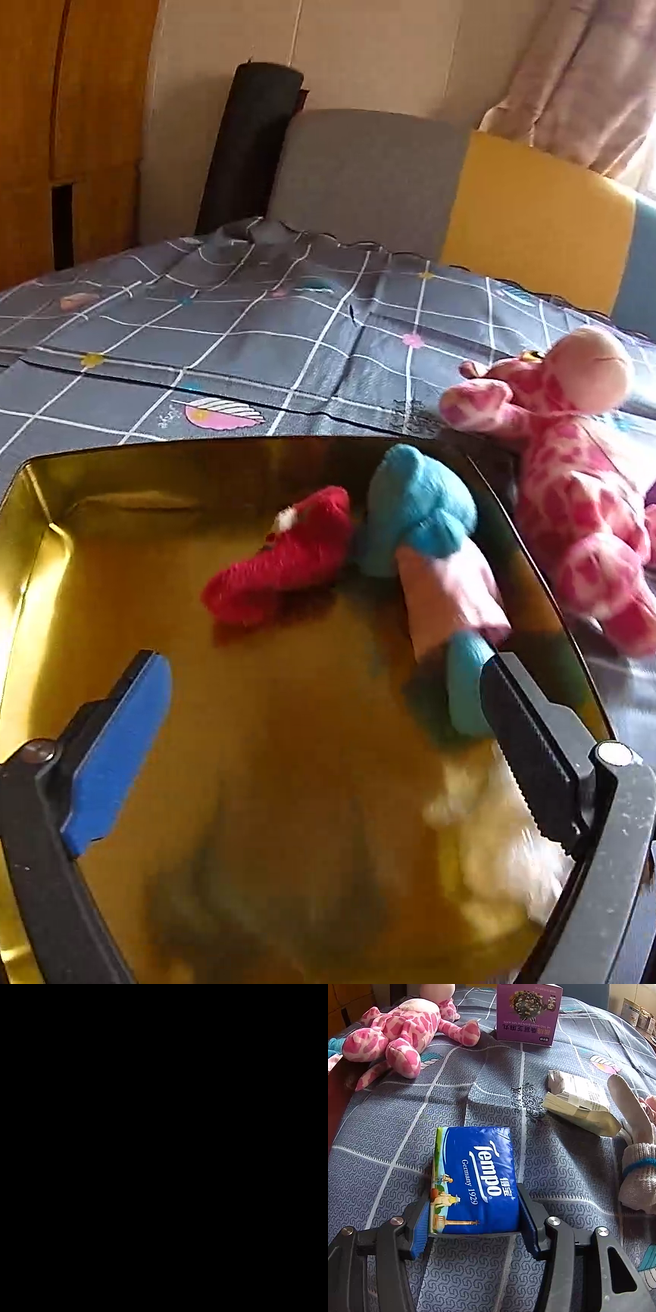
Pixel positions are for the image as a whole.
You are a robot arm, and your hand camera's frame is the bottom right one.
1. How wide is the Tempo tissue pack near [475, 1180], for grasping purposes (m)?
roughly 0.050 metres
